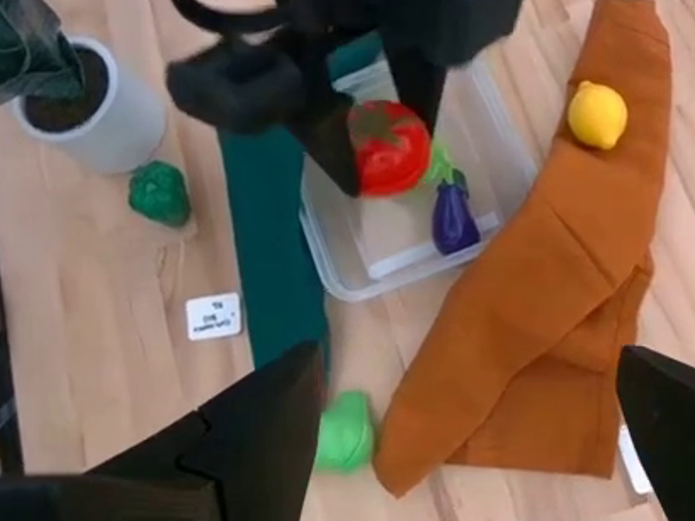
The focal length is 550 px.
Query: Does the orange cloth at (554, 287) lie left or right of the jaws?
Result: Right
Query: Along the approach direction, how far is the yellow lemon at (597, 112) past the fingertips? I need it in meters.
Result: About 0.346 meters
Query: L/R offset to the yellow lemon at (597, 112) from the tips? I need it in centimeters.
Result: Right by 13.1 centimeters
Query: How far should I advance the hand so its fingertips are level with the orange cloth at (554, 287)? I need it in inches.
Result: About 10.1 inches
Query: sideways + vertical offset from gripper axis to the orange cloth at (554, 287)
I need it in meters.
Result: Right by 0.087 meters, then down by 0.086 meters
